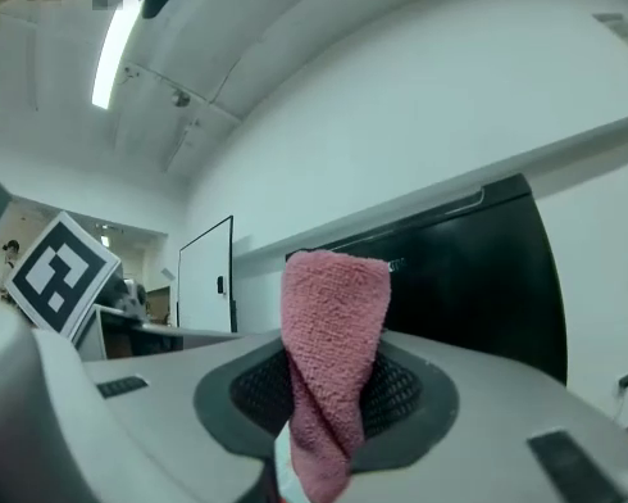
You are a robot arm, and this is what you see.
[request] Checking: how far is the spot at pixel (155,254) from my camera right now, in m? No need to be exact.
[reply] 2.94 m
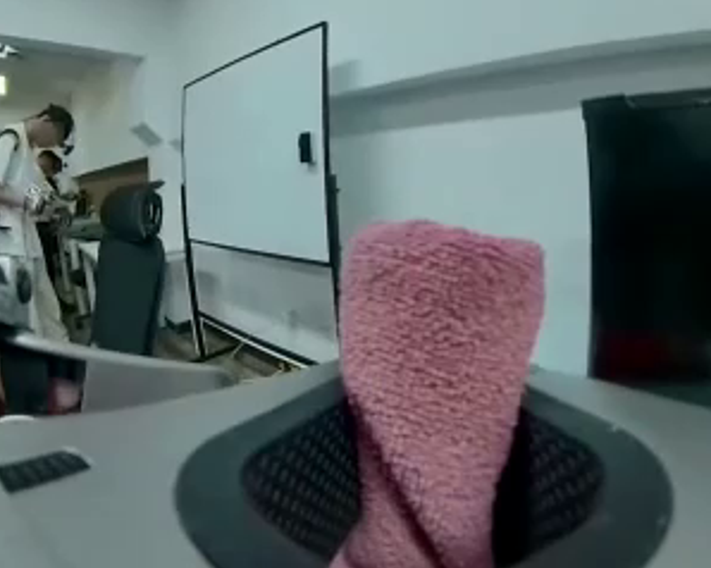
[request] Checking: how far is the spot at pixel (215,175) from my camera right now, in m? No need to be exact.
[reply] 1.65 m
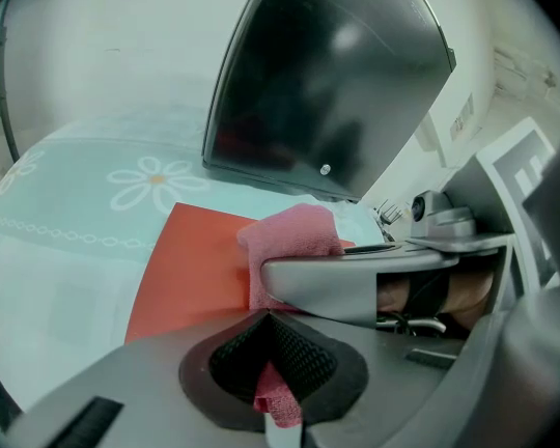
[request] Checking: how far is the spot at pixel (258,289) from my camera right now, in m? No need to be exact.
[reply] 0.10 m
